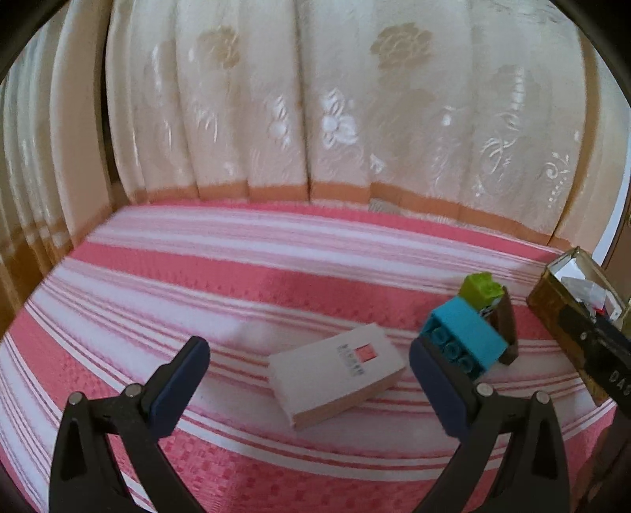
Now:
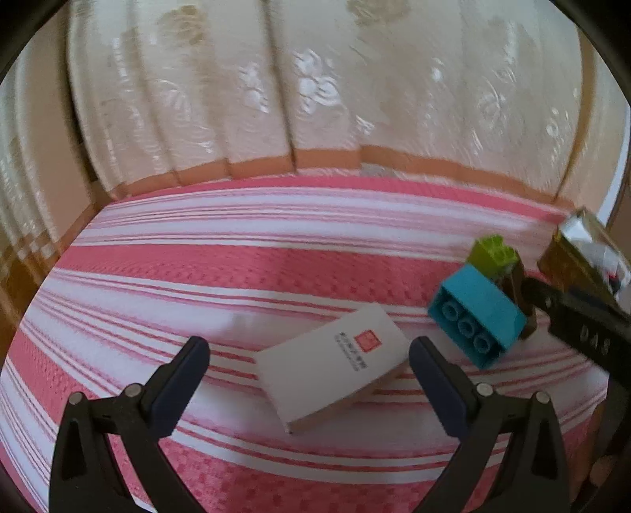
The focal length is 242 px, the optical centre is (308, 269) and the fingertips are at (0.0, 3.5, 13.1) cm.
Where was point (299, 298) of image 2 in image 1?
[307, 315]
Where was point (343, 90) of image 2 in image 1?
[360, 129]
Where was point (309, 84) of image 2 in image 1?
[330, 122]
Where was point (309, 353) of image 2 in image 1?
[316, 358]
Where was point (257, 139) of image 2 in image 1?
[278, 167]
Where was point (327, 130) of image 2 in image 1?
[343, 166]
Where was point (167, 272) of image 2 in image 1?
[184, 279]
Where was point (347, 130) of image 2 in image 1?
[360, 167]
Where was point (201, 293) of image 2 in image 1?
[217, 301]
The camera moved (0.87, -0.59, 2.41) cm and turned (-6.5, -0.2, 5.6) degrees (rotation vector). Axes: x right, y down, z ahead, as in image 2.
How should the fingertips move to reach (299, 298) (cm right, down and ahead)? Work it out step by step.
In image 1: (307, 315)
Lens distortion: small
Without the rotation = (307, 315) rotated by (6.5, 0.2, -5.6) degrees = (311, 287)
Parallax in x = 311 - 299 = 12 px
Pixels from centre = 311 - 308 = 3 px
Depth = (focal length * move right - pixels from centre * move ahead) / parallax = (242 * 0.87 - 3 * 2.41) / 12 = (210.54 - 7.23) / 12 = 203.31 / 12 = 16.9 cm
Right of the camera = (x - centre x) * depth / focal length = (299 - 308) * 16.9 / 242 = -0.6 cm
Down from the camera = (y - centre y) * depth / focal length = (298 - 269) * 16.9 / 242 = 2.0 cm
From the fingertips = (right, down, depth) - fingertips = (-0.6, 2.0, 16.9) - (0.0, 3.5, 13.1) = (-0.6, -1.5, 3.8) cm
Would closing now pinch that exact spot? no
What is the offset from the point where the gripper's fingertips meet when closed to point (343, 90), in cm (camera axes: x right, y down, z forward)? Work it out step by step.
In image 1: (360, 129)
Lens distortion: too large to triangulate
Depth by eye ~ 22.6 cm
Right of the camera ~ 4.2 cm
Down from the camera ~ -21.3 cm
From the fingertips = (right, down, depth) - fingertips = (4.2, -21.3, 22.6) - (0.0, 3.5, 13.1) = (4.2, -24.8, 9.5) cm
Would closing now pinch that exact spot? no
